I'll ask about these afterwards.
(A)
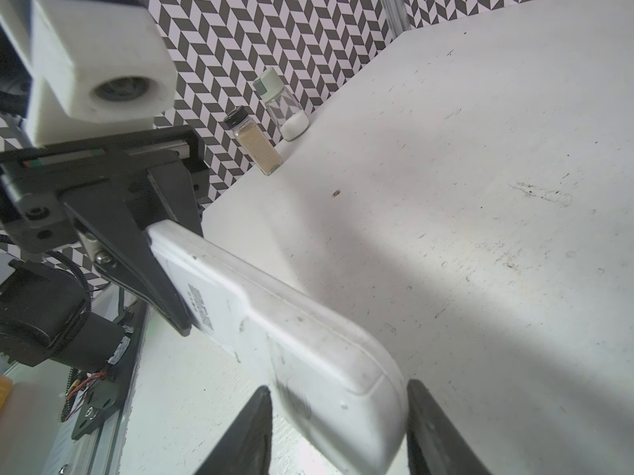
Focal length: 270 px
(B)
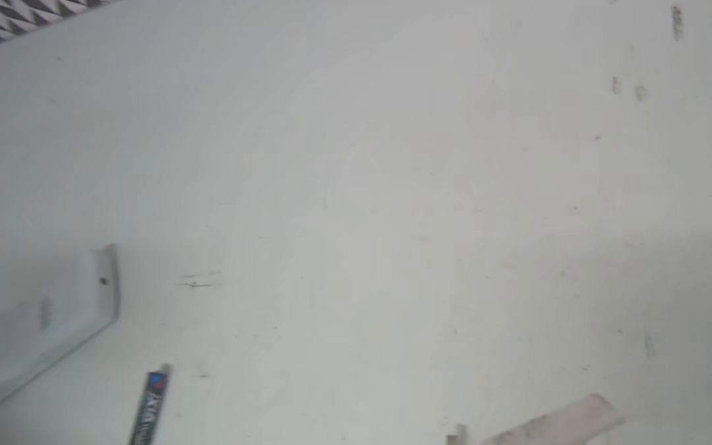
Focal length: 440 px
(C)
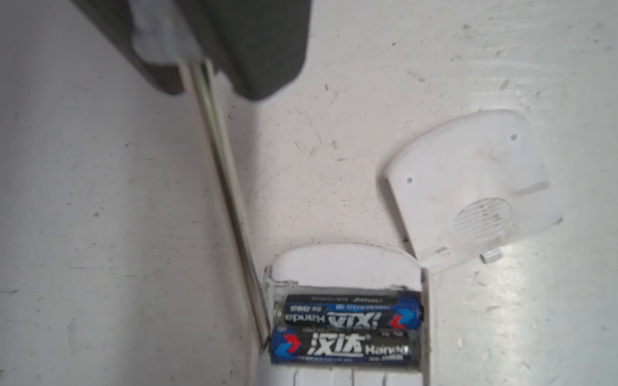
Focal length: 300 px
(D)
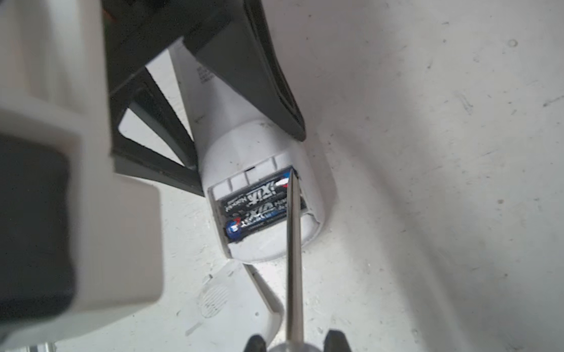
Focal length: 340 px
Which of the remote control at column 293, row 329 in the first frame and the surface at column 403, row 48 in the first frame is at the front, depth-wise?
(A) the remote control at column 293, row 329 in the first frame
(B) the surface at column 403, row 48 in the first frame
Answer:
(A) the remote control at column 293, row 329 in the first frame
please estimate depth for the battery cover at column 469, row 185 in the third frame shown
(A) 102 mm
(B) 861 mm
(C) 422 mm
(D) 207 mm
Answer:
(A) 102 mm
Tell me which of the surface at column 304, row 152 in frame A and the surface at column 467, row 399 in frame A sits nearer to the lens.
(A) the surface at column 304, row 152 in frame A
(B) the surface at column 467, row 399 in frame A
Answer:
(B) the surface at column 467, row 399 in frame A
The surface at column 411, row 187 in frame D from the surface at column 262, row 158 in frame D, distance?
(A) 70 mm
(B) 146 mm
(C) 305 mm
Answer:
(A) 70 mm
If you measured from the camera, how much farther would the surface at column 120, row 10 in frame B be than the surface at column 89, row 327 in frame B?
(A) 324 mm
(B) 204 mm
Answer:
(B) 204 mm
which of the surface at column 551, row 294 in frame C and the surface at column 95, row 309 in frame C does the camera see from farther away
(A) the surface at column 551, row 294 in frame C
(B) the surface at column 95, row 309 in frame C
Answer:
(B) the surface at column 95, row 309 in frame C
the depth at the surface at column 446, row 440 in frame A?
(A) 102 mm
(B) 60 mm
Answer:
(B) 60 mm
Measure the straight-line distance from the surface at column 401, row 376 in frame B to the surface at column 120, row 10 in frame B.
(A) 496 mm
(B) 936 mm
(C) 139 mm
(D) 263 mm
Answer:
(A) 496 mm
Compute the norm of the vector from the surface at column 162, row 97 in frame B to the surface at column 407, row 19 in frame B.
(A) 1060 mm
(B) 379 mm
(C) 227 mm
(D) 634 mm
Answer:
(C) 227 mm
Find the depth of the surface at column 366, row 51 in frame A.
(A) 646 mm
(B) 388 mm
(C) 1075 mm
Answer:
(A) 646 mm
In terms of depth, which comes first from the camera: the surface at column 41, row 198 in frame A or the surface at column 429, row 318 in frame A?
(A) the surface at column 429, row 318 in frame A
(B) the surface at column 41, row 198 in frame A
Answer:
(B) the surface at column 41, row 198 in frame A
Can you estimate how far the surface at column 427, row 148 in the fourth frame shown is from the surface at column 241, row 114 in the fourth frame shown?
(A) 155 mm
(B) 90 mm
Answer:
(B) 90 mm
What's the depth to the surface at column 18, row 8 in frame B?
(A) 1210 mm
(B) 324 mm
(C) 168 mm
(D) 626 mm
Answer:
(D) 626 mm
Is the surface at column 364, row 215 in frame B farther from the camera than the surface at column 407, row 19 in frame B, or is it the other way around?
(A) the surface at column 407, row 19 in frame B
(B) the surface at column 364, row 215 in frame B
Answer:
(A) the surface at column 407, row 19 in frame B
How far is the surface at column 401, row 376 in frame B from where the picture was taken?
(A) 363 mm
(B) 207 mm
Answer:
(B) 207 mm
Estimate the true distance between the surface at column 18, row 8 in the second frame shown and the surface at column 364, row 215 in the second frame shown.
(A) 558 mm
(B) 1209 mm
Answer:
(A) 558 mm
